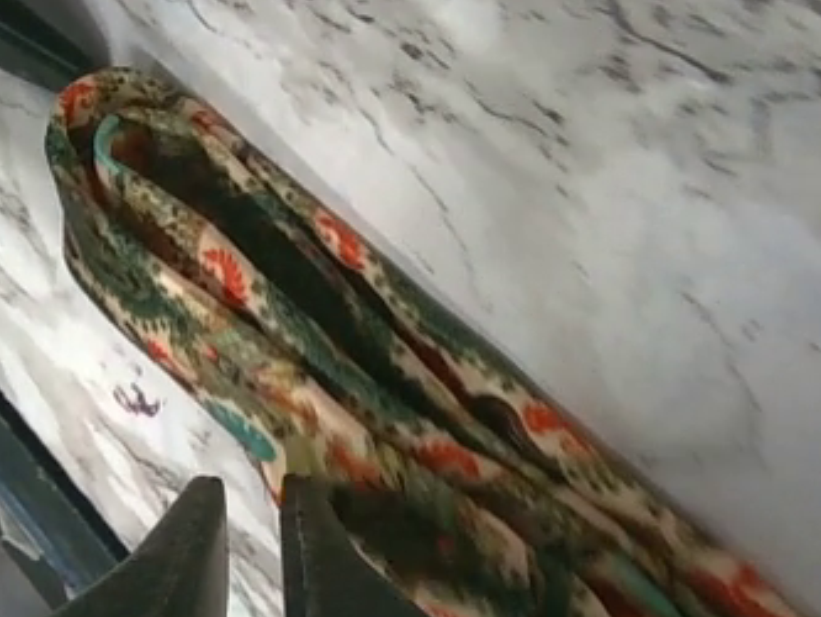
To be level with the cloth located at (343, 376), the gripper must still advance 1.0 centimetres.
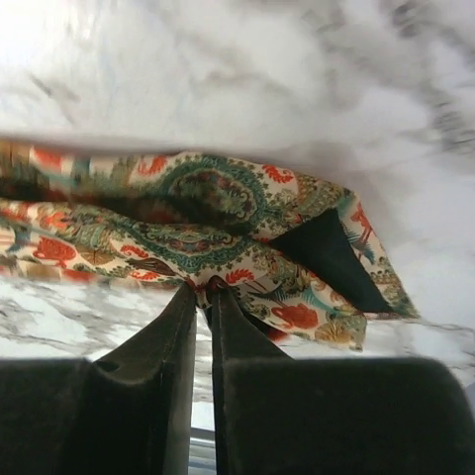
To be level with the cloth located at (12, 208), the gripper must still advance 1.5 centimetres.
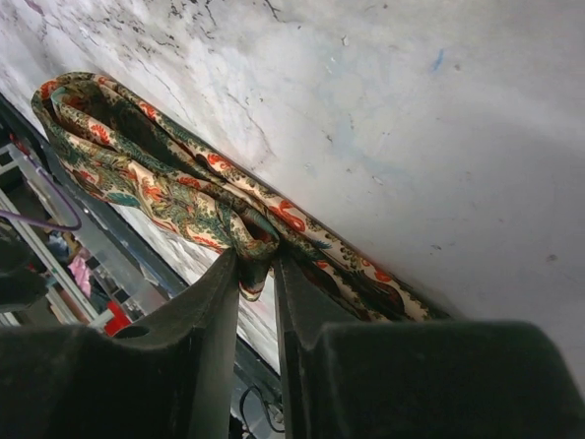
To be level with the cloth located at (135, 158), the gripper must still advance 2.9 centimetres.
